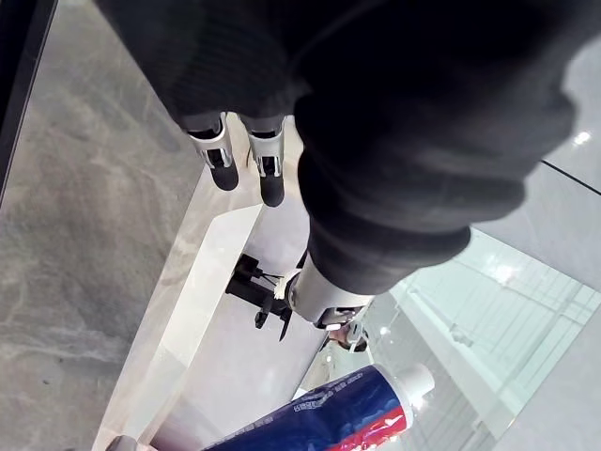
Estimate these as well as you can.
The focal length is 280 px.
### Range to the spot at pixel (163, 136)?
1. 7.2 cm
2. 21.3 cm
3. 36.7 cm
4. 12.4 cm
2

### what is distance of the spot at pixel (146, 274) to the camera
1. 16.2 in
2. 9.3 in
2

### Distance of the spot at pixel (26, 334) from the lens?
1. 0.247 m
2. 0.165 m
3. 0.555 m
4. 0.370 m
1

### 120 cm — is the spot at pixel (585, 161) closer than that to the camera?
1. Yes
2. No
1

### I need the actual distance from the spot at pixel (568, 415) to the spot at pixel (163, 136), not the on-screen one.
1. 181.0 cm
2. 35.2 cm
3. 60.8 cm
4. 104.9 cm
4

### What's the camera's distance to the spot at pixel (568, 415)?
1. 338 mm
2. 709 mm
2

